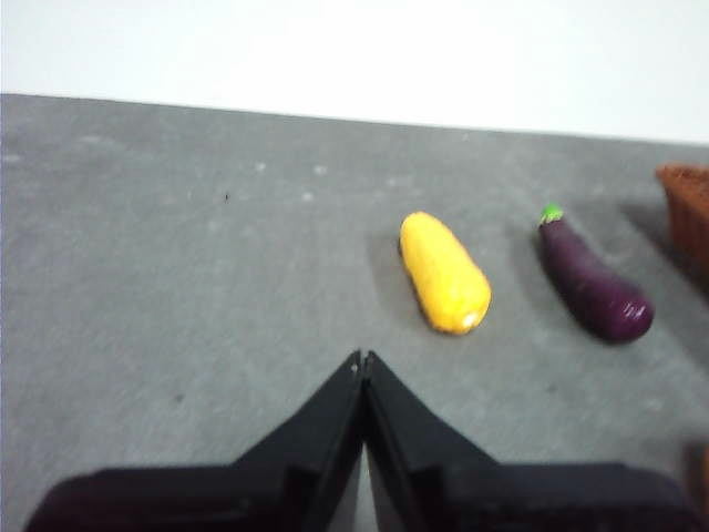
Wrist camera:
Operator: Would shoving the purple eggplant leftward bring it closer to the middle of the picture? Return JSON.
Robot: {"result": "yes"}
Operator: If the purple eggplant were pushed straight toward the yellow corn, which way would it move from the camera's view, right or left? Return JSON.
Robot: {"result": "left"}
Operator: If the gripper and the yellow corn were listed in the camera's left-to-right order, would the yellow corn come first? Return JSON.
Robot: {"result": "no"}
